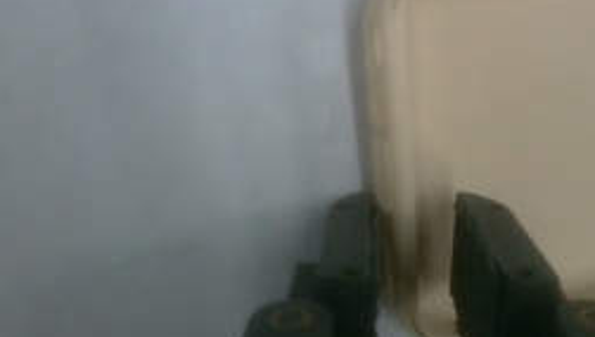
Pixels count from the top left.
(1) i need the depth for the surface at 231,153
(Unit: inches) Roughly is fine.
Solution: 4 in
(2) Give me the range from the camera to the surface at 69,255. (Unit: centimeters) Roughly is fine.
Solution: 10 cm
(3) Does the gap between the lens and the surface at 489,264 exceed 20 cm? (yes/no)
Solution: No
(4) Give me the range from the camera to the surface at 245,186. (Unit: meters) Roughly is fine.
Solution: 0.10 m
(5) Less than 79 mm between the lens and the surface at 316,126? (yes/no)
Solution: No
